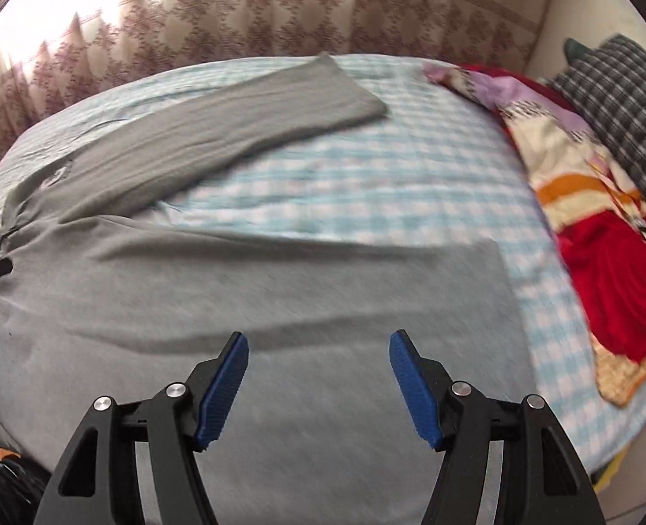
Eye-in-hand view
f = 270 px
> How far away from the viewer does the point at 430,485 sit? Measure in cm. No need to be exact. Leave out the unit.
12
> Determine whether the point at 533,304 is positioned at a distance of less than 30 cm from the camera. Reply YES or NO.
YES
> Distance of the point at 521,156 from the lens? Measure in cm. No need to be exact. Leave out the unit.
28
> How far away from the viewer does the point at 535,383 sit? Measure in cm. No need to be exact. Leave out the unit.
15
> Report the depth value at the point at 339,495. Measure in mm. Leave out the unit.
119
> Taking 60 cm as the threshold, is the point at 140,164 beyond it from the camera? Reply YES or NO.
NO
